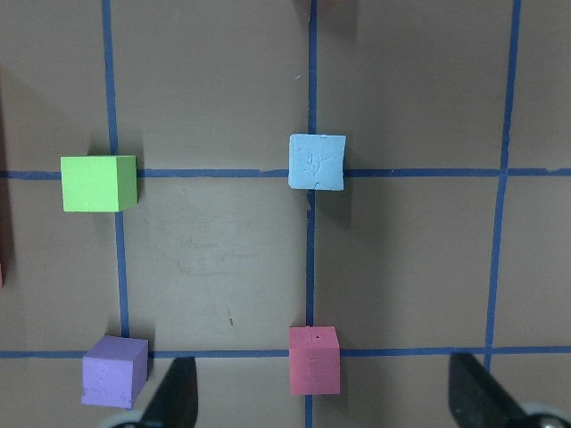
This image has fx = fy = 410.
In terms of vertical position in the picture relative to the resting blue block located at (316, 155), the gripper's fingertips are further down.
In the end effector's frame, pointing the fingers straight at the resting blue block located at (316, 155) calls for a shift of 0.02 meters right and 0.09 meters up.
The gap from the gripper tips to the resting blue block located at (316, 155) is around 0.32 meters.
